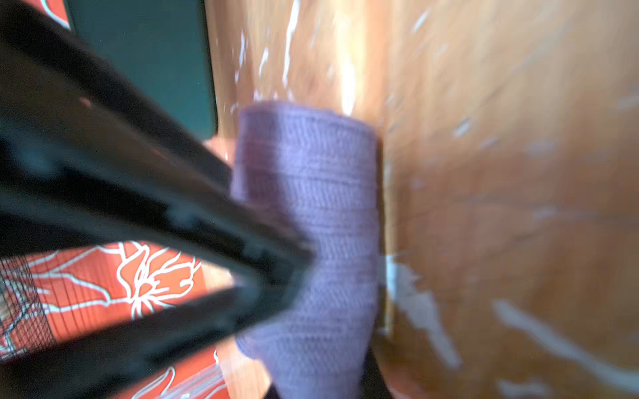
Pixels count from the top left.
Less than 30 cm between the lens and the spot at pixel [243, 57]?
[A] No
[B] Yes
B
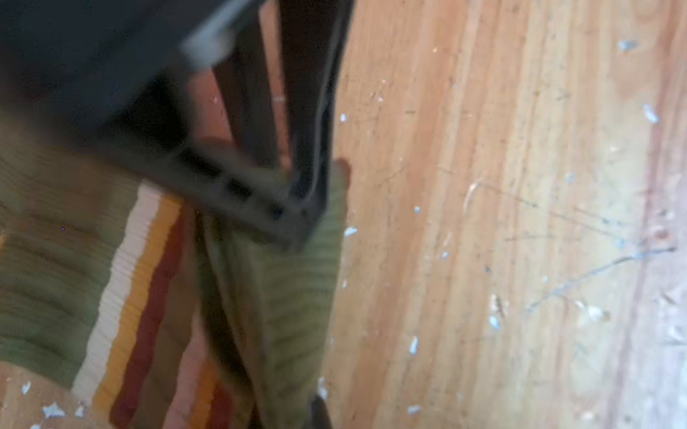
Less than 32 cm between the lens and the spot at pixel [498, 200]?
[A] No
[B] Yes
B
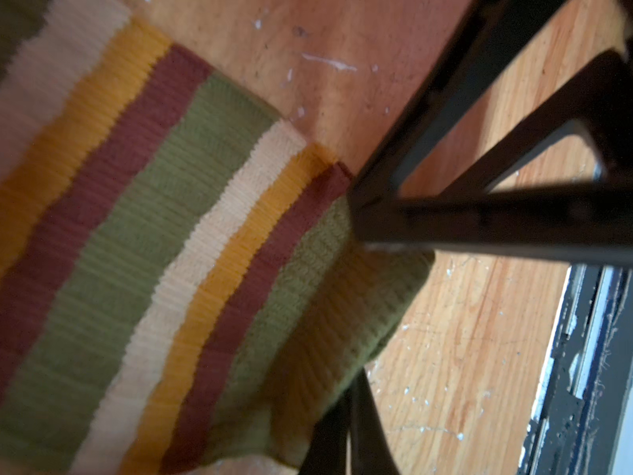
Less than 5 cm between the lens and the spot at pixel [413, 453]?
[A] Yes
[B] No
B
